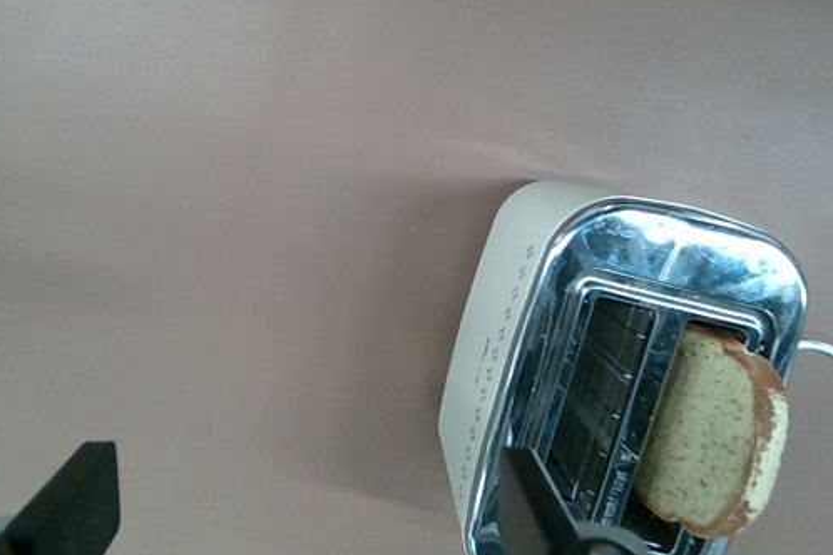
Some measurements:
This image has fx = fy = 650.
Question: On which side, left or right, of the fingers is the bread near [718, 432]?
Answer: right

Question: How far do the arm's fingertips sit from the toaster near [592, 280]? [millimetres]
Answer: around 233 millimetres

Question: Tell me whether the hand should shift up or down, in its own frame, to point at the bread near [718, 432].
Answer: down

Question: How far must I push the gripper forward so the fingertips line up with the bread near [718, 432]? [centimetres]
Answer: around 16.1 centimetres

